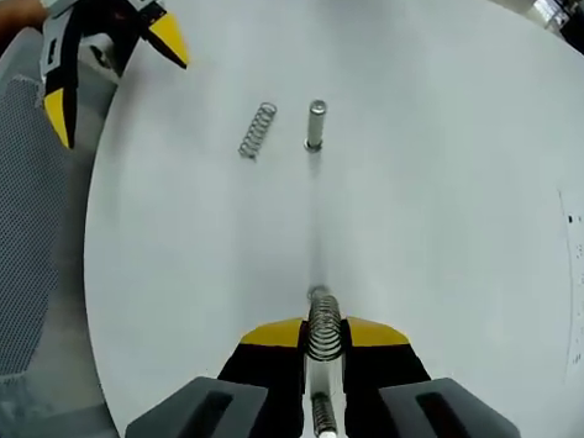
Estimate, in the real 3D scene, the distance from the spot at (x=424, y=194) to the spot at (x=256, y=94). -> 0.183 m.
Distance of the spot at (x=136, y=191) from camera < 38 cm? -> Yes.
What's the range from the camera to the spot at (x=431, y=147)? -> 0.217 m.
